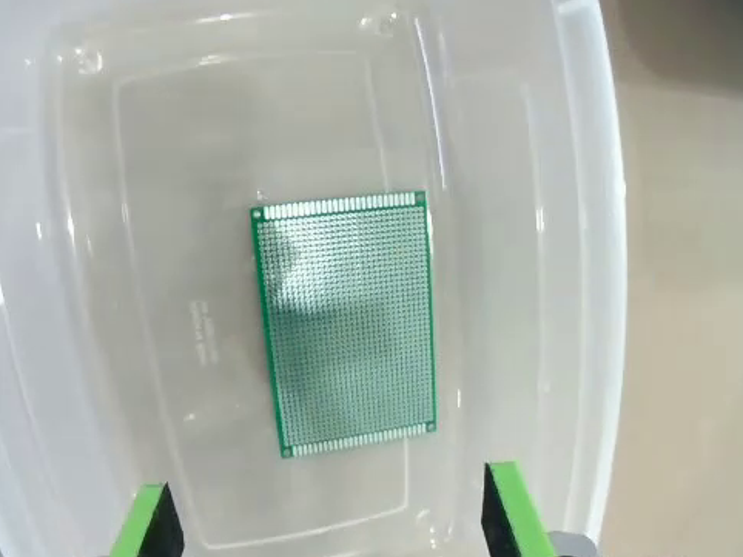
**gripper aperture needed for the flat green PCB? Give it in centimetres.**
8.1 cm

